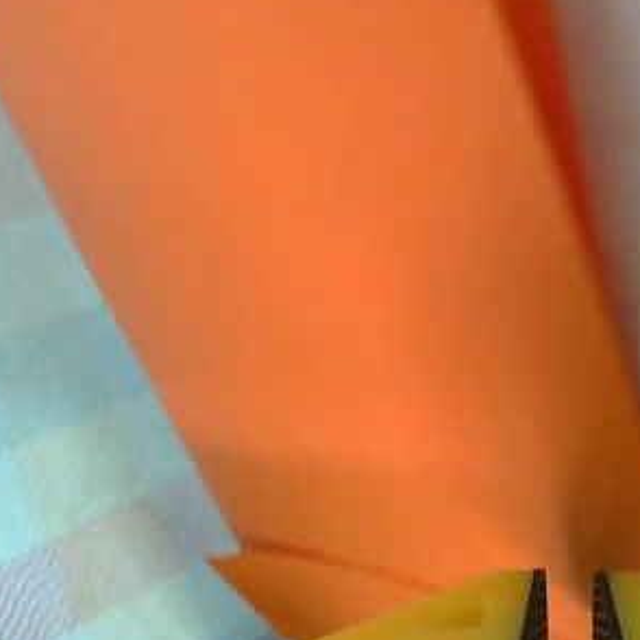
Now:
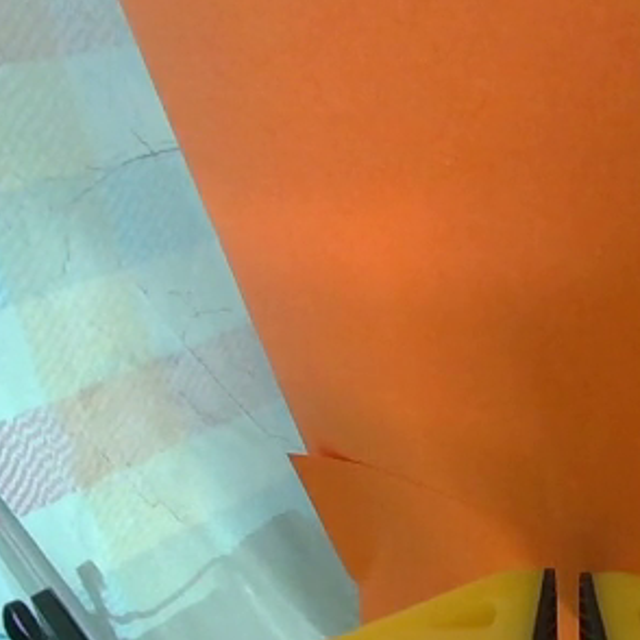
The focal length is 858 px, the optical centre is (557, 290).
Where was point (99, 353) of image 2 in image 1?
[82, 486]
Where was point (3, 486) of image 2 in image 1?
[2, 628]
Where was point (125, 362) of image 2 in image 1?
[105, 492]
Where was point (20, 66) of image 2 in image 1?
[2, 236]
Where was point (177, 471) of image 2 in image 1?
[157, 590]
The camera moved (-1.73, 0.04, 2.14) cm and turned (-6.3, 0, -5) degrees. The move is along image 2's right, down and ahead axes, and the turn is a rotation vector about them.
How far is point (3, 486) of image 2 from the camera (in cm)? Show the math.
In image 1: (2, 628)
Lens distortion: too large to triangulate
Estimated depth ≈ 48.2 cm
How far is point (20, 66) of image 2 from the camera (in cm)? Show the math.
In image 1: (2, 236)
Lens distortion: too large to triangulate
Estimated depth ≈ 17.5 cm
